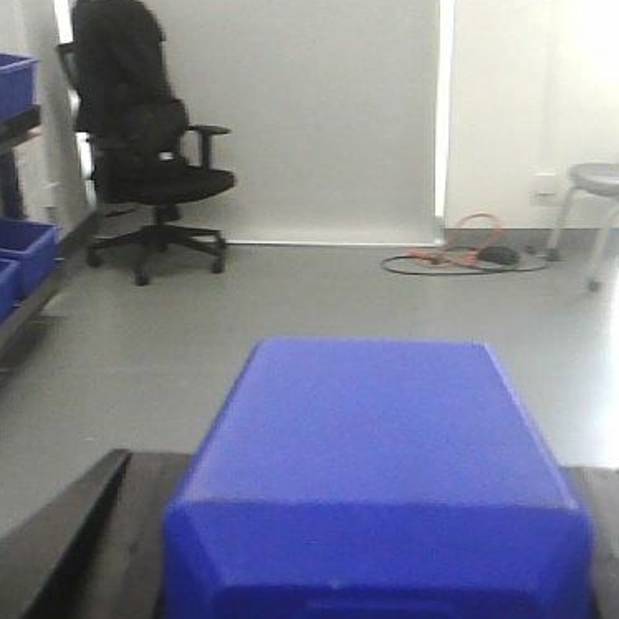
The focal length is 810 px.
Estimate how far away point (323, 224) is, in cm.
375.3
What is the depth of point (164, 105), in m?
3.321
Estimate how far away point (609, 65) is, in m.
3.403
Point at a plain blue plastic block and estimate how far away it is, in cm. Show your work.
Pixel: (378, 532)
Opposite edges: (166, 555), (590, 555)
Size in pixels = 590 - 166 = 424 px
True size ≈ 4.1 cm
Distance = focal length × true size / size in pixels = 810 × 4.1 / 424 = 7.8 cm
